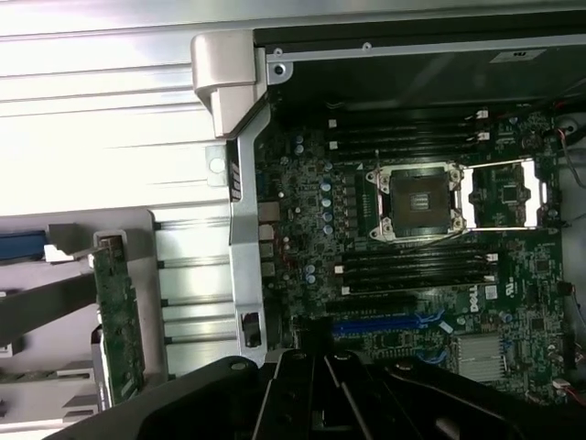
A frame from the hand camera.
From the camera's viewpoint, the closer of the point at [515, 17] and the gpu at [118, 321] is the point at [515, 17].
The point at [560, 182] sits 359 mm from the camera.
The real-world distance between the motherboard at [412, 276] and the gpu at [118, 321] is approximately 274 mm.
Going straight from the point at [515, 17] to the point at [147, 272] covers 360 mm.
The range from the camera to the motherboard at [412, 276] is 354 mm.
